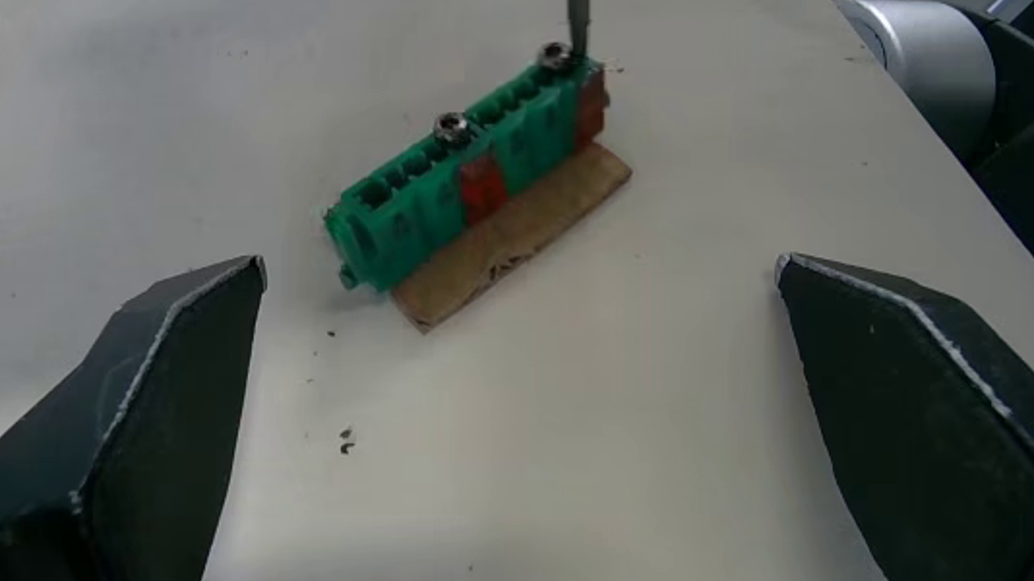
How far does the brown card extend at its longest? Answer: Approximately 4.3 centimeters.
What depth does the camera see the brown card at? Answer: It's roughly 11.8 centimeters from the lens.
